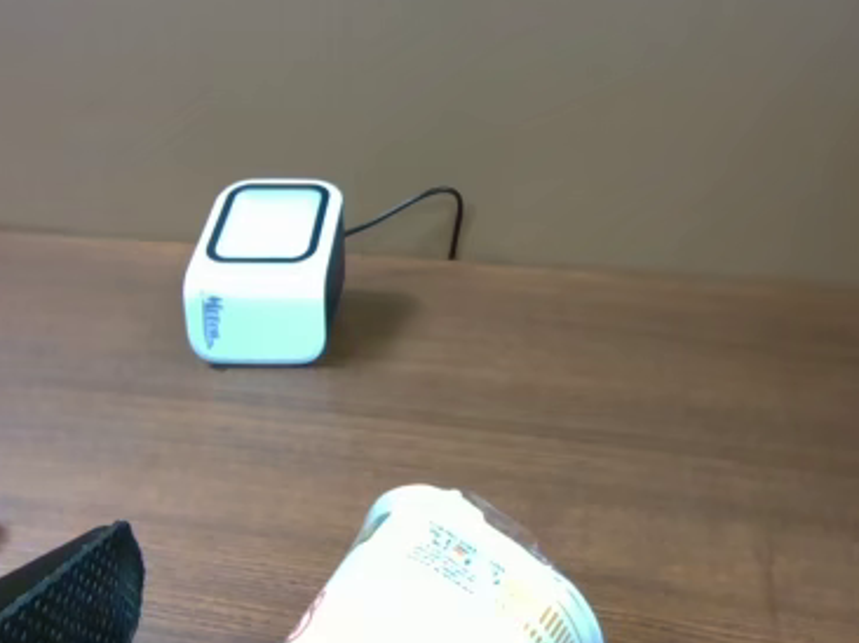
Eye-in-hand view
Input: Should the hand be moved left or right to match up with the cup?
Output: left
Input: The white barcode scanner sideways from the fingers: how far (m)? Round it.
Output: left: 0.16 metres
Input: If we only count the gripper's forward direction, how far is the white barcode scanner from the fingertips (m)? Round it.
Output: about 0.37 metres
Input: what is distance of the cup to the camera
Give it in m. Round it.
Output: about 0.22 metres
